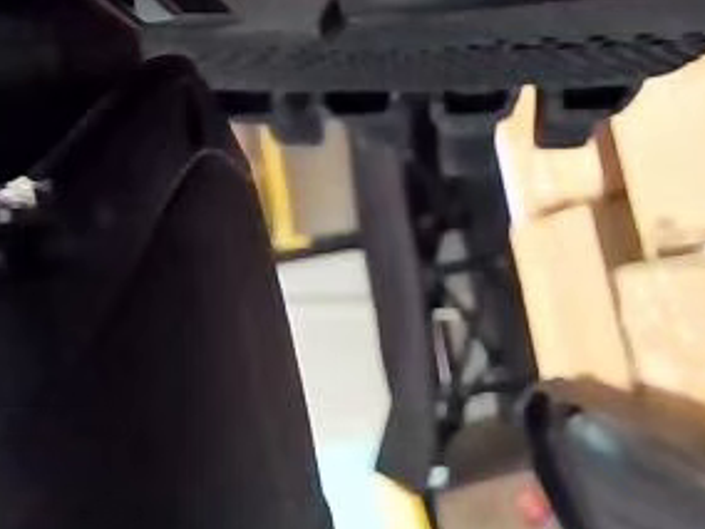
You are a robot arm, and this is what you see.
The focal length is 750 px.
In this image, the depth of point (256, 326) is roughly 7.3 cm.
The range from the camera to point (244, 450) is 6.9 cm.
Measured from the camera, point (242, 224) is 7.2 cm away.
